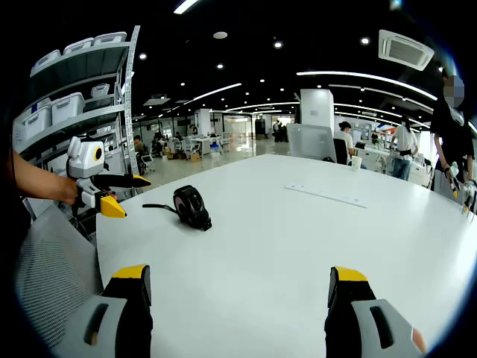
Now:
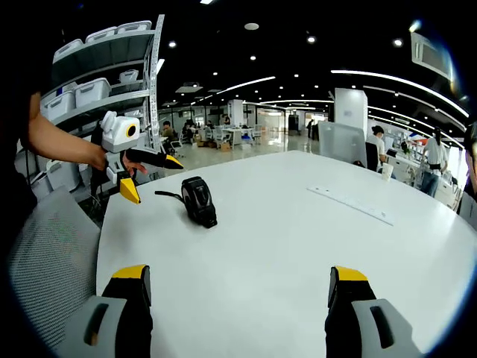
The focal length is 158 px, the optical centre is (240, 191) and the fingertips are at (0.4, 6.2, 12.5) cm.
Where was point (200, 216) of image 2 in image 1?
[196, 221]
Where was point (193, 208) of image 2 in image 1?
[188, 214]
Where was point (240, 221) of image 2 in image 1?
[231, 221]
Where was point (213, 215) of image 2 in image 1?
[207, 219]
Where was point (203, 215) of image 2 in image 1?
[198, 220]
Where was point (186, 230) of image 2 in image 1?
[182, 234]
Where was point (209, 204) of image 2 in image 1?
[202, 209]
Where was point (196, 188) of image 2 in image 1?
[190, 195]
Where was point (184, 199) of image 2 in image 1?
[176, 208]
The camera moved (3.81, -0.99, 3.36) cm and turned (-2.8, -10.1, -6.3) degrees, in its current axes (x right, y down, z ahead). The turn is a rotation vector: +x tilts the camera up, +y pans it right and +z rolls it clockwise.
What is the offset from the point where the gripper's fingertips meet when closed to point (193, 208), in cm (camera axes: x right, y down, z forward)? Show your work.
Match in image 1: (188, 214)
Lens distortion: small
Corrected for the turn = (188, 214) rotated by (2.8, 10.1, 6.3) degrees = (216, 201)
Parallax in x = 216 − 193 = 23 px
Pixels from centre = 216 − 240 = -24 px
Depth = (focal length × move right − pixels from centre × move ahead) ÷ parallax = (158 × 3.81 − (-24) × 3.36) ÷ 23 = (601.98 − (-80.64)) ÷ 23 = 682.62 ÷ 23 = 29.7 cm
Right of the camera ≈ -9.2 cm
Down from the camera ≈ 3.4 cm
From the fingertips = (right, down, depth) − fingertips = (-9.2, 3.4, 29.7) − (0.4, 6.2, 12.5) = (-9.6, -2.8, 17.2) cm
If I closed now, would that point be between the fingertips? no
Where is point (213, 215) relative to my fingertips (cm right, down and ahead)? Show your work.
Match in image 1: (207, 219)
Lens distortion: small
Corrected for the turn = (207, 219) rotated by (2.8, 10.1, 6.3) degrees = (233, 208)
Parallax in x = 233 − 213 = 20 px
Pixels from centre = 233 − 240 = -7 px
Depth = (focal length × move right − pixels from centre × move ahead) ÷ parallax = (158 × 3.81 − (-7) × 3.36) ÷ 20 = (601.98 − (-23.52)) ÷ 20 = 625.5 ÷ 20 = 31.3 cm
Right of the camera ≈ -5.5 cm
Down from the camera ≈ 4.9 cm
From the fingertips = (right, down, depth) − fingertips = (-5.5, 4.9, 31.3) − (0.4, 6.2, 12.5) = (-5.9, -1.3, 18.8) cm
If I closed now, would that point be between the fingertips? no
